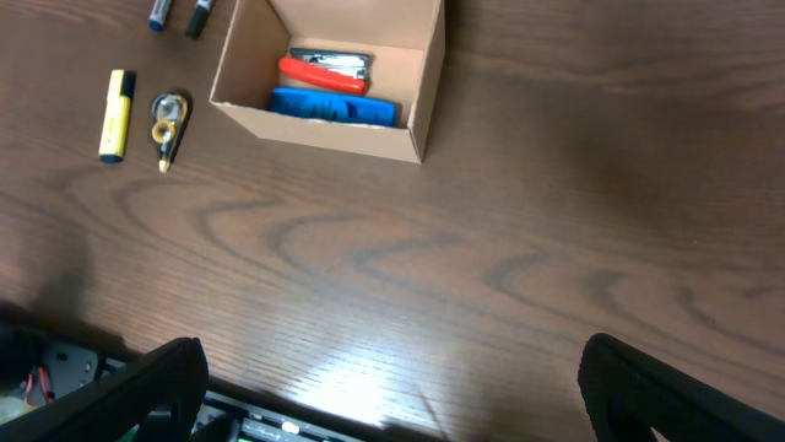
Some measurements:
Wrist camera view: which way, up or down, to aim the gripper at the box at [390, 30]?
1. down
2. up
2

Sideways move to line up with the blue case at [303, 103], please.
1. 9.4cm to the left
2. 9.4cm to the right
1

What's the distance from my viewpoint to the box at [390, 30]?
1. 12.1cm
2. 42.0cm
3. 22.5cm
2

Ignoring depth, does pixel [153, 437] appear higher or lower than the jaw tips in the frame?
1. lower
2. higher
1

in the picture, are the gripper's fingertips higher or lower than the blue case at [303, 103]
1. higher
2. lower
2

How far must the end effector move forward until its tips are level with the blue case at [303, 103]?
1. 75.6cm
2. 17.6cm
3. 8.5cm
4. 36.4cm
4

